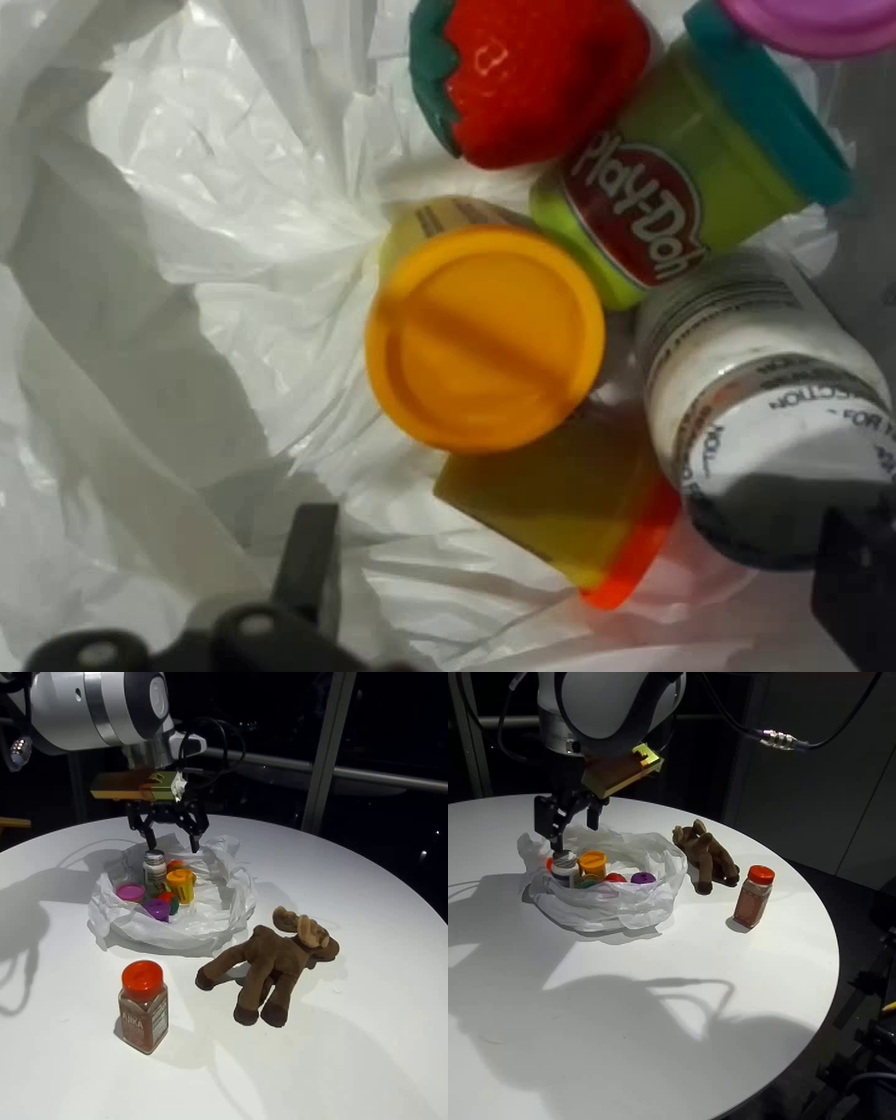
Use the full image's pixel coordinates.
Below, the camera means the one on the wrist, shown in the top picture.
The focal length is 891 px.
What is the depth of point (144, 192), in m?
0.239
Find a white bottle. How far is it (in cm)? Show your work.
Position in the image: (775, 422)
Opposite edges: (663, 470), (866, 350)
Size in pixels = √((866 − 663)² + (470 − 350)²) = 236 px
True size ≈ 4.3 cm
Distance from the camera = focal length × true size ÷ size in pixels = 891 × 4.3 ÷ 236 = 16.2 cm
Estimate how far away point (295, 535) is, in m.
0.140
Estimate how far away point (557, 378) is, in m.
0.193
